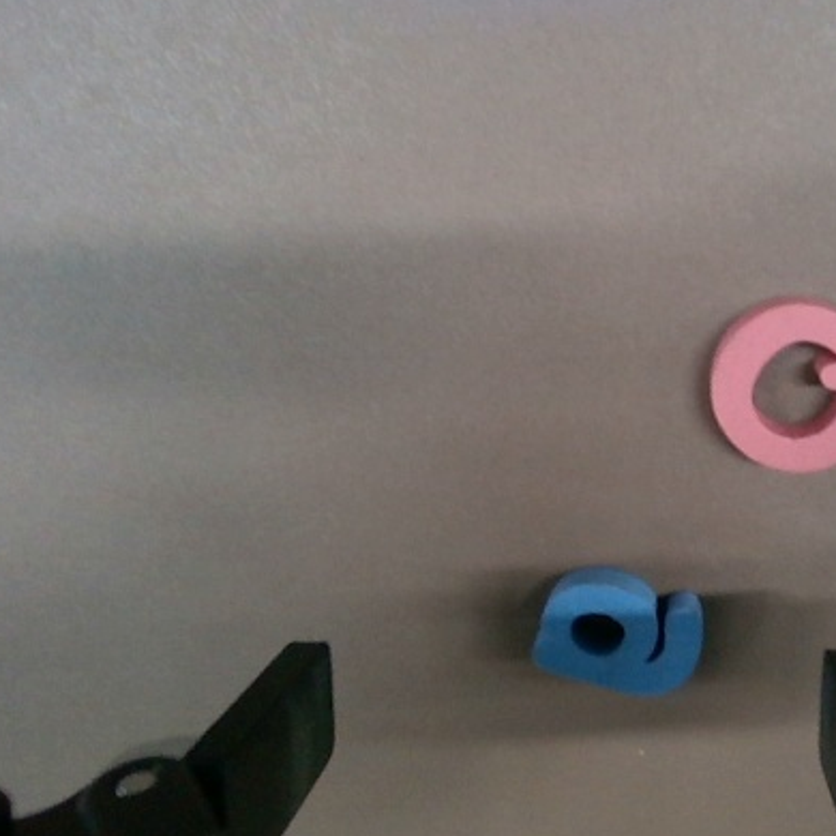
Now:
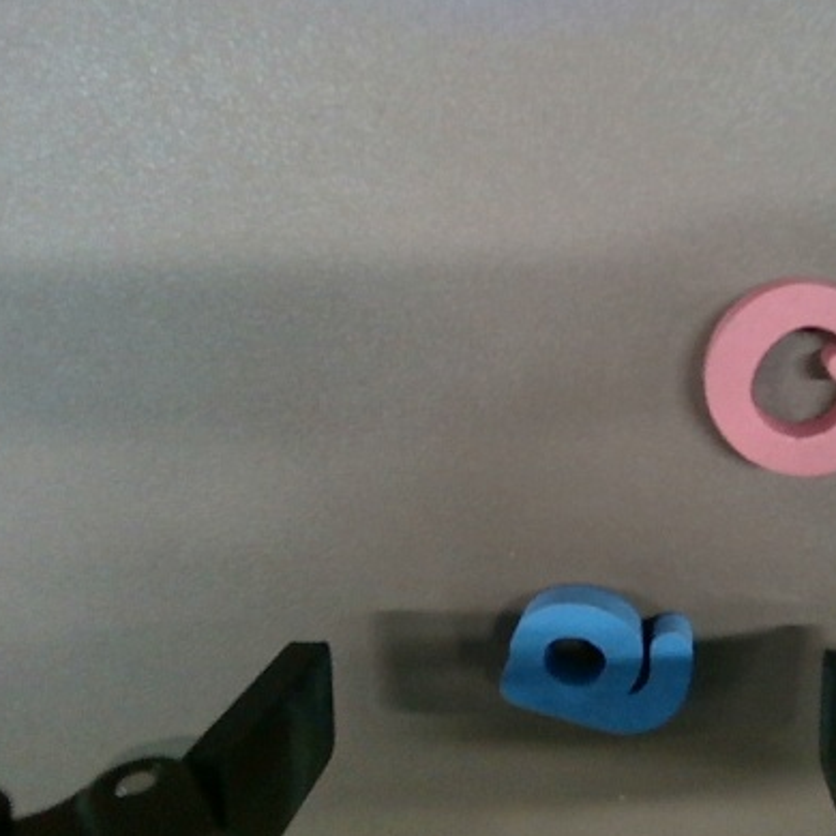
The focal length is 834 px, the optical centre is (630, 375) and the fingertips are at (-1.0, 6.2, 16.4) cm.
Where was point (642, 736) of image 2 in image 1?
[658, 696]
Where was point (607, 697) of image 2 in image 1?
[627, 665]
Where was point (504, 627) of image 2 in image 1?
[534, 601]
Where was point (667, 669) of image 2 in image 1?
[680, 640]
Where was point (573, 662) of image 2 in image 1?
[595, 632]
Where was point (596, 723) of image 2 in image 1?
[618, 687]
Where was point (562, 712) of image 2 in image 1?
[587, 678]
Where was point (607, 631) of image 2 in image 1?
[626, 607]
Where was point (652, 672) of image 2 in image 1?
[667, 642]
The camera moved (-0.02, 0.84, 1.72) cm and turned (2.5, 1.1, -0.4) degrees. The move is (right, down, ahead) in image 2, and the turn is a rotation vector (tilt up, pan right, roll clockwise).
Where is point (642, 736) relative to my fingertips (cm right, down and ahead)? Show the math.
Same point in image 1: (658, 696)
Lens distortion: small
Without the rotation = (658, 696) rotated by (-2.5, -1.1, 0.4) degrees = (640, 739)
Parallax in y = 739 - 736 = 3 px, too small to triangulate
Depth ≈ 16.0 cm
Right of the camera = (x - centre x) * depth / focal length = (642 - 630) * 16.0 / 834 = 0.2 cm
Down from the camera = (y - centre y) * depth / focal length = (736 - 375) * 16.0 / 834 = 6.9 cm
Offset = (right, down, depth) - fingertips = (0.2, 6.9, 16.0) - (-1.0, 6.2, 16.4) = (1.2, 0.7, -0.4) cm
Between the fingers? yes
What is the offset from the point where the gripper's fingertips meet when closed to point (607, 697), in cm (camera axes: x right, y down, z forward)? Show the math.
Same point in image 1: (627, 665)
Lens distortion: small
Without the rotation = (627, 665) rotated by (-2.5, -1.1, 0.4) degrees = (609, 706)
Parallax in y = 706 - 697 = 9 px, too small to triangulate
Depth ≈ 14.8 cm
Right of the camera = (x - centre x) * depth / focal length = (607 - 630) * 14.8 / 834 = -0.4 cm
Down from the camera = (y - centre y) * depth / focal length = (697 - 375) * 14.8 / 834 = 5.7 cm
Offset = (right, down, depth) - fingertips = (-0.4, 5.7, 14.8) - (-1.0, 6.2, 16.4) = (0.6, -0.5, -1.6) cm
Between the fingers? yes
